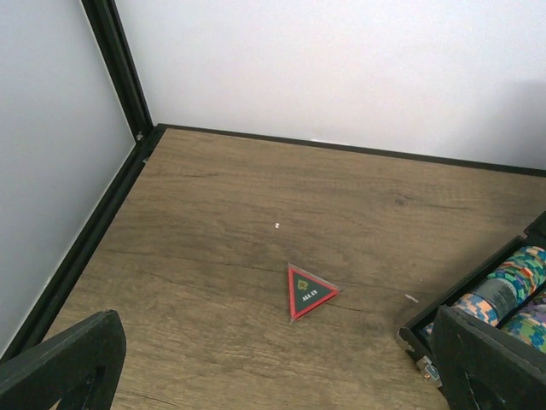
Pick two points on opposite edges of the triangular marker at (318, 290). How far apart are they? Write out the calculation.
True size: about 5.7 cm
Opposite edges: (289, 292), (340, 289)
Size in the image = sqrt((340 - 289)^2 + (292 - 289)^2) = 51 px
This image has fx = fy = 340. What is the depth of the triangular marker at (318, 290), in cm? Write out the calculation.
Depth = focal length * true size / size in the image = 340 * 5.7 / 51 = 38.0 cm
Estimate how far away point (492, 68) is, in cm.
43.5
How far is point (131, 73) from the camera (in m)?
0.52
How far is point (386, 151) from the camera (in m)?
0.55
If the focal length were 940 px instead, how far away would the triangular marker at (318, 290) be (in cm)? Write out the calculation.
Depth = focal length * true size / size in the image = 940 * 5.7 / 51 = 105.1 cm
